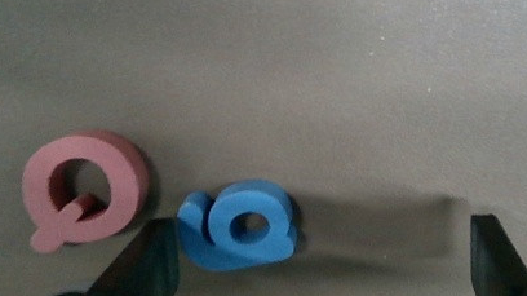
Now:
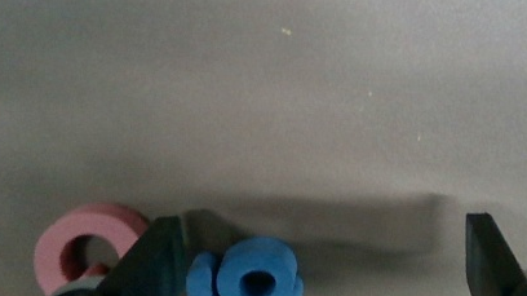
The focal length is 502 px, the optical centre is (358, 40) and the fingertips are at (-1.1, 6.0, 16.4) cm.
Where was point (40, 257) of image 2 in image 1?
[29, 178]
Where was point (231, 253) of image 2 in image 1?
[225, 194]
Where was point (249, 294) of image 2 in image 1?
[241, 236]
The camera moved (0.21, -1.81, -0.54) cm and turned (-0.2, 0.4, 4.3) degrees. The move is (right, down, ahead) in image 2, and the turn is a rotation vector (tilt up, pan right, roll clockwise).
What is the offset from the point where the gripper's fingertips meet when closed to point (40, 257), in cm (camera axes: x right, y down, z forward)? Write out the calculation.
Same point in image 1: (29, 178)
Lens distortion: small
Corrected for the turn = (29, 178) rotated by (0.2, -0.4, -4.3) degrees = (36, 201)
Shift in y = 201 − 257 = -56 px
Pixels from centre = 201 − 40 = 161 px
Depth = (focal length × move down − pixels from centre × move ahead) ÷ shift = (502 × (-1.81) − 161 × (-0.54)) ÷ (-56) = (-908.62 − (-86.94)) ÷ (-56) = -821.68 ÷ (-56) = 14.7 cm
Right of the camera = (x − centre x) × depth ÷ focal length = (40 − 358) × 14.7 ÷ 502 = -9.3 cm
Down from the camera = (y − centre y) × depth ÷ focal length = (257 − 40) × 14.7 ÷ 502 = 6.4 cm
Offset = (right, down, depth) − fingertips = (-9.3, 6.4, 14.7) − (-1.1, 6.0, 16.4) = (-8.2, 0.4, -1.7) cm
Would closing now pinch that exact spot? no
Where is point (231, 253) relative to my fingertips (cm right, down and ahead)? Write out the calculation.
Same point in image 1: (225, 194)
Lens distortion: small
Corrected for the turn = (225, 194) rotated by (0.2, -0.4, -4.3) degrees = (233, 202)
Shift in y = 202 − 253 = -51 px
Pixels from centre = 202 − 40 = 162 px
Depth = (focal length × move down − pixels from centre × move ahead) ÷ shift = (502 × (-1.81) − 162 × (-0.54)) ÷ (-51) = (-908.62 − (-87.48)) ÷ (-51) = -821.14 ÷ (-51) = 16.1 cm
Right of the camera = (x − centre x) × depth ÷ focal length = (231 − 358) × 16.1 ÷ 502 = -4.1 cm
Down from the camera = (y − centre y) × depth ÷ focal length = (253 − 40) × 16.1 ÷ 502 = 6.8 cm
Offset = (right, down, depth) − fingertips = (-4.1, 6.8, 16.1) − (-1.1, 6.0, 16.4) = (-3.0, 0.8, -0.3) cm
Would closing now pinch that exact spot? maybe
